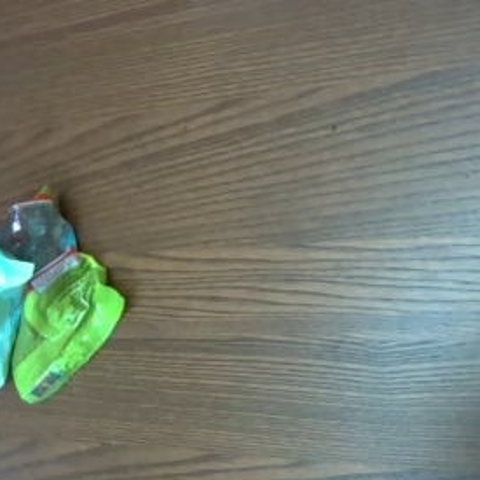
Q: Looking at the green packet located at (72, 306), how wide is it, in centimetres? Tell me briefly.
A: Around 7.3 cm, I'd say.
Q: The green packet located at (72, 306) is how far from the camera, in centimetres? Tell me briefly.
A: 46.1 cm from the camera.
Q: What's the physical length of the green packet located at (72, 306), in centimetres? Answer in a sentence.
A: It comes to about 11.2 cm.
